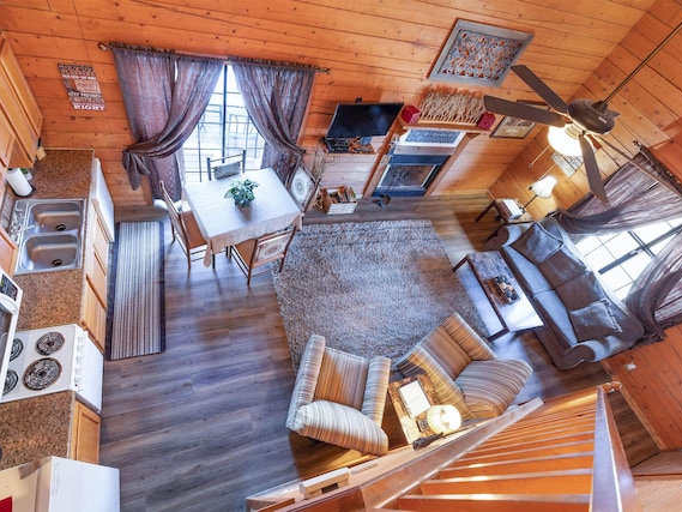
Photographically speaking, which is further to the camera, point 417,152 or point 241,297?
point 417,152

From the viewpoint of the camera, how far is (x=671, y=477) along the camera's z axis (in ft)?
9.38

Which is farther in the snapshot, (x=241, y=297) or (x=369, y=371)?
(x=241, y=297)

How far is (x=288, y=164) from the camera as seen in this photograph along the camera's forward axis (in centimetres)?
436

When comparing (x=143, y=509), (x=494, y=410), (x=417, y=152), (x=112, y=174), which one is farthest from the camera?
(x=417, y=152)

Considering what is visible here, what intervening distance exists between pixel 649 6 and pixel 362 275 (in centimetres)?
440

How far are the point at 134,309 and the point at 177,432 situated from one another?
131 centimetres

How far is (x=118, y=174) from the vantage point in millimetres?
3802

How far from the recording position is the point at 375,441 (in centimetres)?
277

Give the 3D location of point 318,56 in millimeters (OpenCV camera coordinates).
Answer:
(-231, -1967, 3470)

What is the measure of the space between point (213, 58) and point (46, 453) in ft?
10.5

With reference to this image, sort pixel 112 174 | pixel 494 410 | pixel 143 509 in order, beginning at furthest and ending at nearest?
pixel 112 174 > pixel 494 410 > pixel 143 509

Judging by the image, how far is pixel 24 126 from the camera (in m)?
2.68

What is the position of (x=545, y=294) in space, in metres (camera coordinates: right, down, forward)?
(2.65, 0.50, 4.70)

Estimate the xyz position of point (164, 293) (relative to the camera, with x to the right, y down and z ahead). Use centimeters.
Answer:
(-192, 40, 374)

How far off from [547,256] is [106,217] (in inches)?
211

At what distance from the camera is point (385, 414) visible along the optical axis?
3625 millimetres

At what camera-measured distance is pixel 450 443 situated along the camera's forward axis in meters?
1.53

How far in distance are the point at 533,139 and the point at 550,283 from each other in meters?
2.28

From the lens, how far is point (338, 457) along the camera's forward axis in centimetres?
314

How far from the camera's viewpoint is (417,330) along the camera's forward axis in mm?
4251

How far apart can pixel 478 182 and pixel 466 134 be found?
4.46ft

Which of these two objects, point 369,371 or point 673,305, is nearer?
point 369,371
